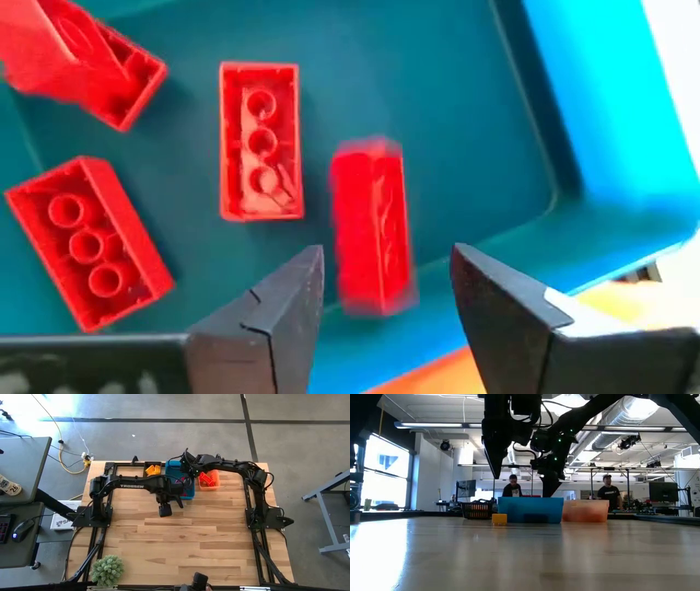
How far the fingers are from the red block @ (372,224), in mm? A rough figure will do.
31 millimetres
